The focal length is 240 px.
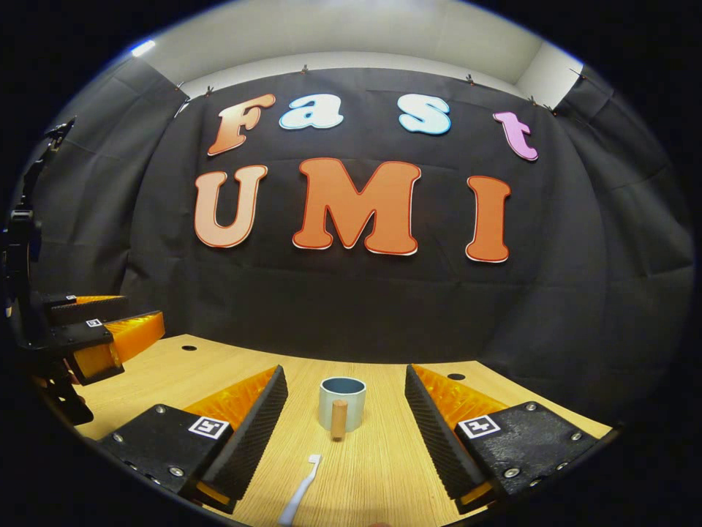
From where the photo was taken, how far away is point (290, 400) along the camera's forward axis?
392 mm

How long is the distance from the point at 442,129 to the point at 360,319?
771 millimetres

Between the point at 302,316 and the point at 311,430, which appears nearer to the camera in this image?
the point at 311,430

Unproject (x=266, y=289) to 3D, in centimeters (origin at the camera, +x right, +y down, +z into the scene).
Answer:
(-26.8, 9.3, 70.3)

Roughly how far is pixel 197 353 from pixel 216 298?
0.790 feet

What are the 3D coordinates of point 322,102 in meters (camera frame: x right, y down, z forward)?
(-0.101, -0.703, 0.688)

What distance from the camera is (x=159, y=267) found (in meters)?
0.596

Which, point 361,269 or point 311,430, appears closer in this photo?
point 311,430

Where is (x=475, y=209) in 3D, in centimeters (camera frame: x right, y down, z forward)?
(37.9, -18.8, 62.3)

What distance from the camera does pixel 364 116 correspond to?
2.173 ft

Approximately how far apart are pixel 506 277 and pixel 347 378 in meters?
0.585

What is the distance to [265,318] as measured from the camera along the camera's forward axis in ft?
2.320

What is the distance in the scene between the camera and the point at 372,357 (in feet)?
2.220

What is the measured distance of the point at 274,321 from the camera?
705 millimetres

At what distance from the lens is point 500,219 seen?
0.609 meters

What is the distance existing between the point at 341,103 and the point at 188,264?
2.916 feet

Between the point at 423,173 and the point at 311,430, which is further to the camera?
the point at 423,173

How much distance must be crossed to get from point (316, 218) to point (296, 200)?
0.312 feet

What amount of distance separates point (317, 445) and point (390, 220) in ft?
2.051

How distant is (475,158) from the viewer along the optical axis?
0.618 meters

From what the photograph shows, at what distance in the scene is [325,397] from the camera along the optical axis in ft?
0.980
